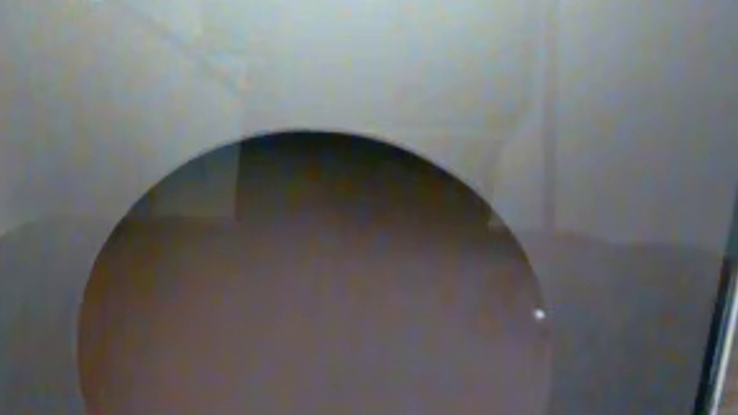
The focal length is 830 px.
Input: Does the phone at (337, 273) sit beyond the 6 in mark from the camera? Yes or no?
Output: no
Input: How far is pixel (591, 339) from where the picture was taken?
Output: 0.080 m
